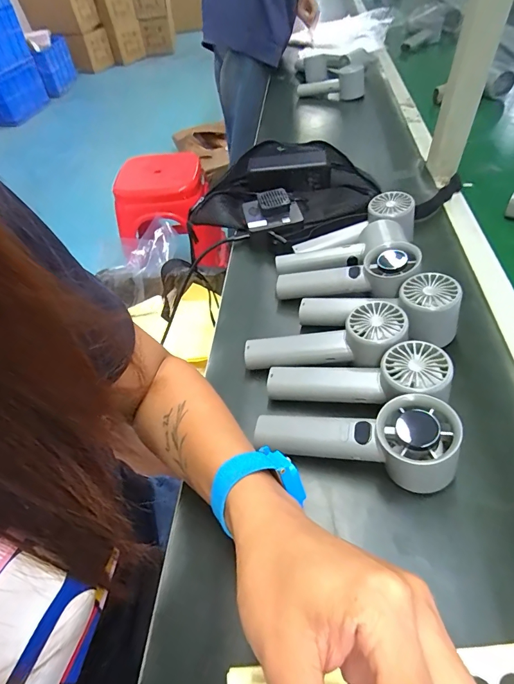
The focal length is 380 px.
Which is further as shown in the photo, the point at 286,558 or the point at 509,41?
the point at 509,41

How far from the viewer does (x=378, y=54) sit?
1.120 metres

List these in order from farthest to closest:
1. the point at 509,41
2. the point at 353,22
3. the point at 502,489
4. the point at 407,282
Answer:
the point at 353,22 > the point at 509,41 > the point at 407,282 > the point at 502,489

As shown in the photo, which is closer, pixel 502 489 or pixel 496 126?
pixel 502 489

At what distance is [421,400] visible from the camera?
0.288m

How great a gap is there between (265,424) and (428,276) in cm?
22.0

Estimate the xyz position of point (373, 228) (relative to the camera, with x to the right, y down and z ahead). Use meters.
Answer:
(0.140, -0.136, 0.454)

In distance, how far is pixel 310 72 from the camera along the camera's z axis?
39.89 inches

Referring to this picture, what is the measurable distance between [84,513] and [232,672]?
14.5 centimetres

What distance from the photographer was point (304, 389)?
35.5 cm

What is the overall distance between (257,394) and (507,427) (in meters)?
0.226

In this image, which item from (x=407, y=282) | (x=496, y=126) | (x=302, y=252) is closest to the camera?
(x=407, y=282)

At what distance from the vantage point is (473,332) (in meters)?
0.397

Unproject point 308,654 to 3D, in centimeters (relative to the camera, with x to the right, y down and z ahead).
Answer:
(1.8, 11.1, 13.5)

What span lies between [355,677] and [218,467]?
117 millimetres

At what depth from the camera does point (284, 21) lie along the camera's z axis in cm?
105.1

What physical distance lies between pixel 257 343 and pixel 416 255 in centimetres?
19.0

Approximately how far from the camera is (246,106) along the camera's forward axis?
121.3cm

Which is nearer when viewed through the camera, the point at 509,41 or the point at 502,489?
the point at 502,489

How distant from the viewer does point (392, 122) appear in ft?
2.649

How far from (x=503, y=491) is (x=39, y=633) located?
0.317 metres

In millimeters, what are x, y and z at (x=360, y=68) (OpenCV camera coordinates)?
(237, -628, 873)

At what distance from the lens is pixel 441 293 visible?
1.186 feet
